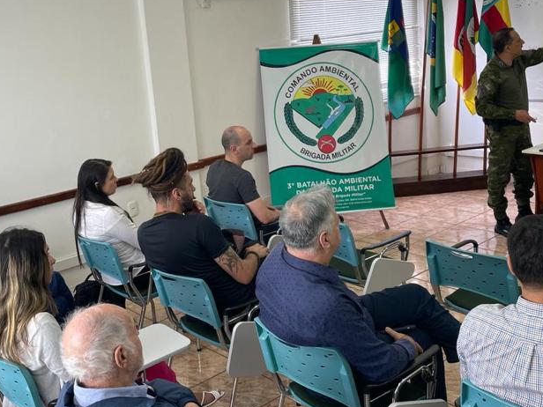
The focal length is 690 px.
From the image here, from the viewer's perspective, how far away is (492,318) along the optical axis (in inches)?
81.5

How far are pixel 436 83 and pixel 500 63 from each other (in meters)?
1.58

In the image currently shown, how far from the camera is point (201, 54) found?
18.9 feet

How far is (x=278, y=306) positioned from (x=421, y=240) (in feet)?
11.6

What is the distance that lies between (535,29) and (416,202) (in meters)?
2.09

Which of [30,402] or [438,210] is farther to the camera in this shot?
[438,210]

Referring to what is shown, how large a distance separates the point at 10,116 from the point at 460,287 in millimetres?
3102

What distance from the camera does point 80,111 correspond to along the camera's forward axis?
495cm

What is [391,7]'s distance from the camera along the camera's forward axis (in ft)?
22.2

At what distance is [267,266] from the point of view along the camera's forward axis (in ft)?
8.34

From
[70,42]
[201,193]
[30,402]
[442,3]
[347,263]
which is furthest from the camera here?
[442,3]

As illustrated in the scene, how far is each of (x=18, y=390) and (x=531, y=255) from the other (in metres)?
1.77

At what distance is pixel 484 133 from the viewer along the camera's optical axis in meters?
7.53

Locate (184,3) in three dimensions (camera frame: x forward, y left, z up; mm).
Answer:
(5554, 714, 1642)

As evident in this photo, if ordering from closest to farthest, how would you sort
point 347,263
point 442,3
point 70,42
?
point 347,263, point 70,42, point 442,3

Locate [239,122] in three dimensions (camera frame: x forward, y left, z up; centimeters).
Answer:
(618, 29, 73)

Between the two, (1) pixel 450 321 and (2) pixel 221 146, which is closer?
(1) pixel 450 321

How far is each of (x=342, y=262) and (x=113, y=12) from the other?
8.53 ft

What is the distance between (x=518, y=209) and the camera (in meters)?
5.84

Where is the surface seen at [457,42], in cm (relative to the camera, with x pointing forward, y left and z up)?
(701, -188, 163)

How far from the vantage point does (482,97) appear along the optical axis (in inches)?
218

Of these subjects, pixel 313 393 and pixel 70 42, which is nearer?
pixel 313 393

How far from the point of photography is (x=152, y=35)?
17.2 ft
